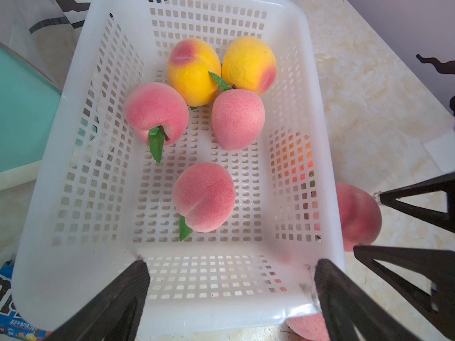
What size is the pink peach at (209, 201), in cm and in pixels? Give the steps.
True size ≈ 6.6 cm
Opposite edges: (186, 169), (224, 221)
Size in the image = √((224 − 186)² + (221 − 169)²) = 64 px
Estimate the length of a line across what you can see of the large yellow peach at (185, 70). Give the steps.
True size ≈ 5.7 cm
Opposite edges: (167, 66), (210, 76)
Size in the image = √((210 − 167)² + (76 − 66)²) = 44 px
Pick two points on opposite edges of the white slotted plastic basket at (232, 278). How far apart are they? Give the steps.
True size ≈ 26.2 cm
Opposite edges: (41, 167), (332, 167)
Size in the image = 332 − 41 = 291 px
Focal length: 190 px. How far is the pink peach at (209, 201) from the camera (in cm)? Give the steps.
Distance from the camera = focal length × true size ÷ size in the image = 190 × 6.6 ÷ 64 = 19.6 cm
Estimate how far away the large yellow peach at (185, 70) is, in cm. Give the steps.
Distance from the camera = focal length × true size ÷ size in the image = 190 × 5.7 ÷ 44 = 24.6 cm
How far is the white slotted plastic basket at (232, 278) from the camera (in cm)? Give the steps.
Distance from the camera = focal length × true size ÷ size in the image = 190 × 26.2 ÷ 291 = 17.1 cm
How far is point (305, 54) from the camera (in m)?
0.241
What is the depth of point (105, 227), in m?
0.205
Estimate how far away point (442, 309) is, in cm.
15.4
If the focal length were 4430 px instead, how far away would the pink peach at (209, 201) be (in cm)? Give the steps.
Distance from the camera = focal length × true size ÷ size in the image = 4430 × 6.6 ÷ 64 = 456.8 cm
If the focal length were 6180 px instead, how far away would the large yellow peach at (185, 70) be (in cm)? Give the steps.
Distance from the camera = focal length × true size ÷ size in the image = 6180 × 5.7 ÷ 44 = 800.6 cm
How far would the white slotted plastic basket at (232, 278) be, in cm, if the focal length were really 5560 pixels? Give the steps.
Distance from the camera = focal length × true size ÷ size in the image = 5560 × 26.2 ÷ 291 = 500.6 cm
